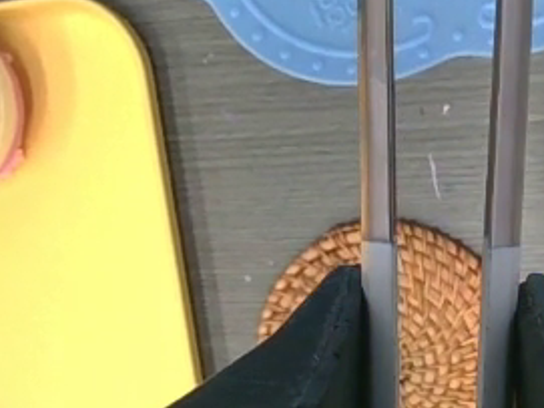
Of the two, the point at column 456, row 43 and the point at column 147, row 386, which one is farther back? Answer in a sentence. Of the point at column 456, row 43 and the point at column 147, row 386, the camera is farther from the point at column 147, row 386.
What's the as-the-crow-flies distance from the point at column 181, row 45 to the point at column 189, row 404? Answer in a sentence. The point at column 189, row 404 lies at a distance from the point at column 181, row 45 of about 264 mm.
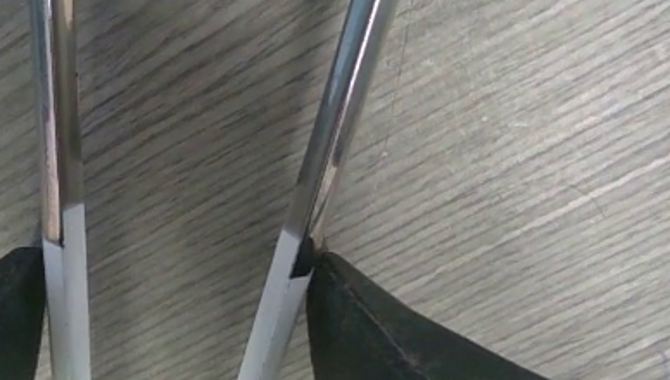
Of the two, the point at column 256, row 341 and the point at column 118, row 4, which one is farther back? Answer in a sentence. Of the point at column 256, row 341 and the point at column 118, row 4, the camera is farther from the point at column 256, row 341.
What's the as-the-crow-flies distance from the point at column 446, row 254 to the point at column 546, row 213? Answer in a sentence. The point at column 546, row 213 lies at a distance from the point at column 446, row 254 of about 20 mm.
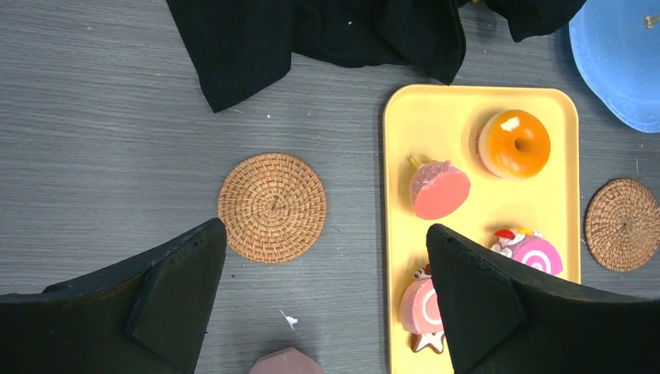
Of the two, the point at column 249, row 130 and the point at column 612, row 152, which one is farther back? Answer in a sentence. Of the point at column 249, row 130 and the point at column 612, row 152, the camera is farther from the point at column 612, row 152.
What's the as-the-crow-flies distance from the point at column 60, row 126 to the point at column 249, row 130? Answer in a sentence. The point at column 249, row 130 lies at a distance from the point at column 60, row 126 of about 150 mm.
